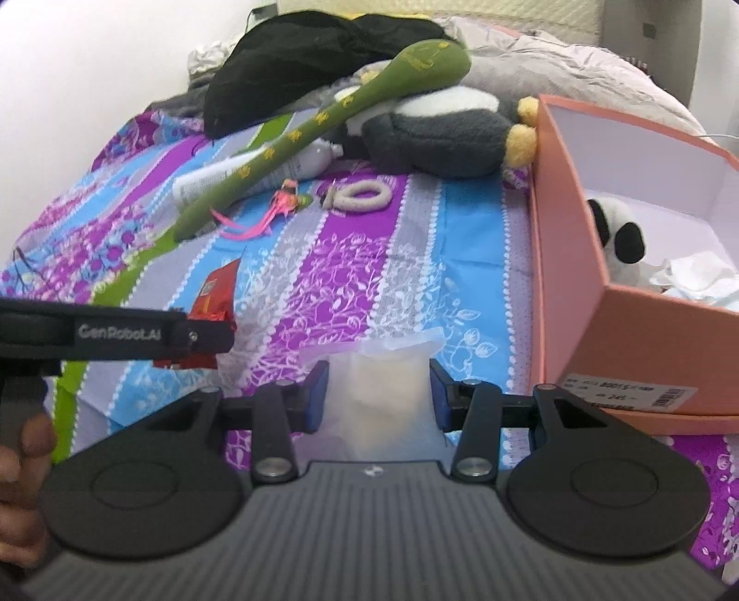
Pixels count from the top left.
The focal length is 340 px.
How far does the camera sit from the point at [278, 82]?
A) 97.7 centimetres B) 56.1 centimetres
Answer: B)
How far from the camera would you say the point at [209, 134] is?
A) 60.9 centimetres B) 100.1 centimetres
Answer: A)
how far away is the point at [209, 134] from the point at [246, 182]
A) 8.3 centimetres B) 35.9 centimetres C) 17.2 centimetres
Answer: B)
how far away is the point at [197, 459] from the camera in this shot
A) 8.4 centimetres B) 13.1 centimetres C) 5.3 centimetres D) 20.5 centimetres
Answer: C)
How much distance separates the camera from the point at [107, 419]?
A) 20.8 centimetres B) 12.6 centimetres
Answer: A)
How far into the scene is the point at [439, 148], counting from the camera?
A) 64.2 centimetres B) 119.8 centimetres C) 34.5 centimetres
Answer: C)
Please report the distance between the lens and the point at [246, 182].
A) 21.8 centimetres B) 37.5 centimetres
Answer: B)
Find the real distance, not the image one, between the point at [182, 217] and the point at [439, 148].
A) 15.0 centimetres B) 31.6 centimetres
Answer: B)
